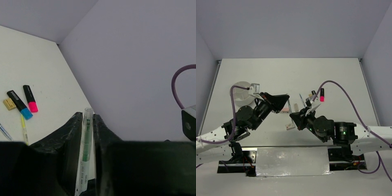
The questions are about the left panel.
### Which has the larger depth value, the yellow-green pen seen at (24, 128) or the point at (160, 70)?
The point at (160, 70).

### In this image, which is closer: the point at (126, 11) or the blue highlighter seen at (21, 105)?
The blue highlighter seen at (21, 105).

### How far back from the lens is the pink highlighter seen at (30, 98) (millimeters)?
528 millimeters.

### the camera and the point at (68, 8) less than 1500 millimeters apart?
Yes.

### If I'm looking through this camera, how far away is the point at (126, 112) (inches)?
30.2 inches.

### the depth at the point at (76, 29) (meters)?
0.870 meters.

